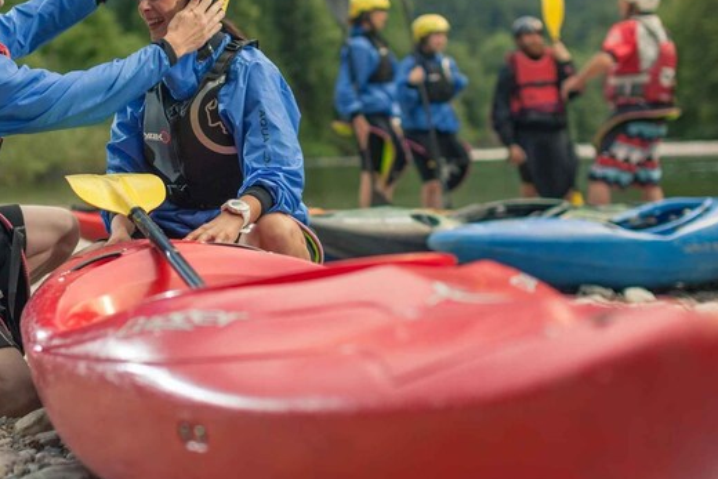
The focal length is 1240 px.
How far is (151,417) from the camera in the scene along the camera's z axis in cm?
223

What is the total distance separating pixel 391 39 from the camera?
5760cm

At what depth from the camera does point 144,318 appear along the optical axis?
7.91 feet

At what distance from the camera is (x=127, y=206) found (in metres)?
3.35

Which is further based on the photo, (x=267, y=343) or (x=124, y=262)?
(x=124, y=262)

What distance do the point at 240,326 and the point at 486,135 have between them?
51270 mm

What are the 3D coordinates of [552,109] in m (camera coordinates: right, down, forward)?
(1.46, -0.98, 9.41)

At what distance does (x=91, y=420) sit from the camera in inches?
96.5

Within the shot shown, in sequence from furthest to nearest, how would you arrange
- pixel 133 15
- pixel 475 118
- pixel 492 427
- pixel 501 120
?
pixel 475 118 → pixel 133 15 → pixel 501 120 → pixel 492 427

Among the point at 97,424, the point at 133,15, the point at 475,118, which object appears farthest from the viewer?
the point at 475,118

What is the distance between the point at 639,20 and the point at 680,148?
23678 millimetres

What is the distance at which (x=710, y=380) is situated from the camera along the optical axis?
1.99 meters

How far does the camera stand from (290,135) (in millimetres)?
3875

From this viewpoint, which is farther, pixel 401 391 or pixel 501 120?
pixel 501 120

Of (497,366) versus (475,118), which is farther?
(475,118)

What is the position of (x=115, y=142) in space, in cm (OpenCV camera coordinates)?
(-82, -33, 413)

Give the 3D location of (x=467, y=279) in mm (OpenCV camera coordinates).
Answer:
(194, 72, 2245)

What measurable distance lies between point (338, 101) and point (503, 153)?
22.3 metres

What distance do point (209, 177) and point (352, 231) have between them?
10.8 feet

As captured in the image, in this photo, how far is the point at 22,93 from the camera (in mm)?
3331

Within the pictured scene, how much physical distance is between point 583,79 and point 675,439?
6.91 metres

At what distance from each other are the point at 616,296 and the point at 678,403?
4961 mm

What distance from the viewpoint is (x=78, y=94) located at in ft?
11.1
